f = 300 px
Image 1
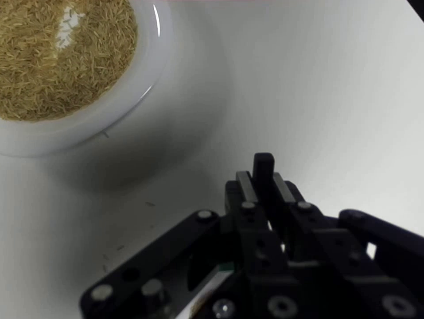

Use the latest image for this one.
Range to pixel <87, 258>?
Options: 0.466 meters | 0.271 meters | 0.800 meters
0.271 meters
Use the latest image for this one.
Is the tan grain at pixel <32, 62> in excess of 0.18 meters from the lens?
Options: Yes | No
Yes
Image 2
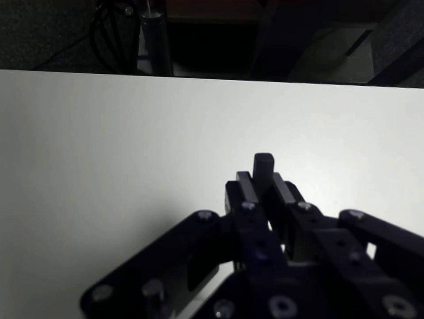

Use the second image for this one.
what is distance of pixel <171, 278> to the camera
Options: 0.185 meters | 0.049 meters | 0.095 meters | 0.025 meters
0.095 meters
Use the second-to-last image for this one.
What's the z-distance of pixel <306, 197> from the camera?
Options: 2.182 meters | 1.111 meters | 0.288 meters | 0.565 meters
0.288 meters
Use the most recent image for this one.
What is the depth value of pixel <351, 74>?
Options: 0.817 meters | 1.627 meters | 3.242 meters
0.817 meters
